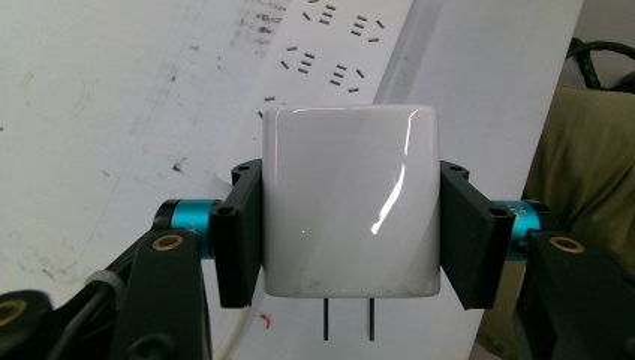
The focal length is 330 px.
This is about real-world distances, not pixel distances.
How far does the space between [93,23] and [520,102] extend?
36.6 centimetres

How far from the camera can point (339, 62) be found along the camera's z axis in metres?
0.238

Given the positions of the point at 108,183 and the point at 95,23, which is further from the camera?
the point at 95,23

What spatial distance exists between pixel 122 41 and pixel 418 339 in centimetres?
34.0

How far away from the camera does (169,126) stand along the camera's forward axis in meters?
0.265

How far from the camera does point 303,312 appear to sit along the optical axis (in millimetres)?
242

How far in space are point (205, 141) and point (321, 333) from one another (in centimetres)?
17.3

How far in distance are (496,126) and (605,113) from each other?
227 millimetres

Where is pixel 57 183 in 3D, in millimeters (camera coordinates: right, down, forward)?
(-210, 3, 260)

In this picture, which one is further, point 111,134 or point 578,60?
point 578,60

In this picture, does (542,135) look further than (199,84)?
Yes

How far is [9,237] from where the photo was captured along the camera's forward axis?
0.835 ft

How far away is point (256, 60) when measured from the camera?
0.271 meters

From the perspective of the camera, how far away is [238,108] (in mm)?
265

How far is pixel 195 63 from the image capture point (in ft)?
0.893

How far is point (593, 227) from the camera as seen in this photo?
37.8cm

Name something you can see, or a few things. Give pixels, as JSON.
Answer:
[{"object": "white plug-in adapter", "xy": [351, 198]}]

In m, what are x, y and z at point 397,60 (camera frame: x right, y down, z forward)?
(0.066, -0.098, 0.268)
